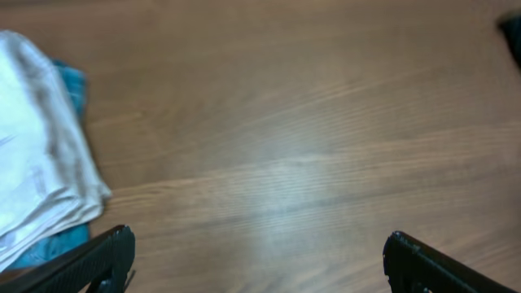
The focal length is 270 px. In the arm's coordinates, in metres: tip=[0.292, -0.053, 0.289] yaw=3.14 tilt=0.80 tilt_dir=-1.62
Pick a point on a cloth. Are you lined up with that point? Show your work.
Cloth: at (54, 191)
Spot straight below the gripper: (250, 241)
Offset right in the image ~ -0.226 m
Offset up in the image ~ 0.051 m
Image right, in the arm's axes = (cos(yaw), sin(yaw)) = (cos(3.14), sin(3.14)) = (-1.000, 0.002)
Image up, in the arm's axes = (-sin(yaw), cos(yaw)) = (-0.002, -1.000)
Move = offset right * image right + offset up * image up = -0.226 * (-1.000, 0.002) + 0.051 * (-0.002, -1.000) = (0.226, -0.051) m
Goal = tip + move = (0.292, -0.053) + (0.226, -0.051) = (0.518, -0.104) m
Length of the move = sqrt(0.226**2 + (-0.051)**2) = 0.232 m
Lined up (within 0.02 m)? 0.232 >= 0.02, so no
